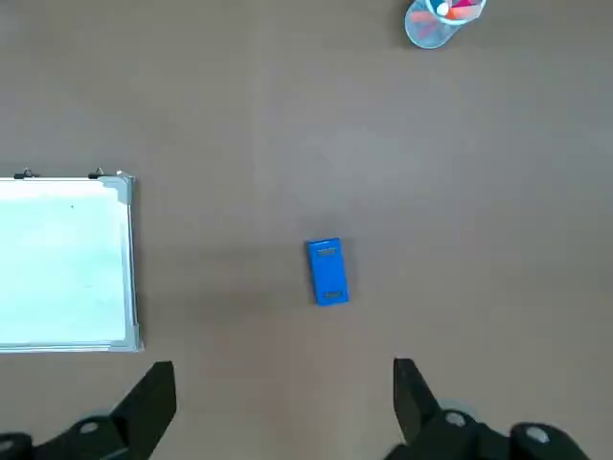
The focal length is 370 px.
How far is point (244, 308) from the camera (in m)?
0.642
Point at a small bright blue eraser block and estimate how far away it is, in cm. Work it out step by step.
Pixel: (327, 261)
Edges: (323, 239), (333, 304)
Span in pixels = √((333 - 323)² + (304 - 239)²) = 66 px
Real span ≈ 10.8 cm
Depth = focal length × real span / span in pixels = 370 × 10.8 / 66 = 60.5 cm
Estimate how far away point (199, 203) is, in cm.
62.2
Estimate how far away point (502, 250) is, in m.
0.647
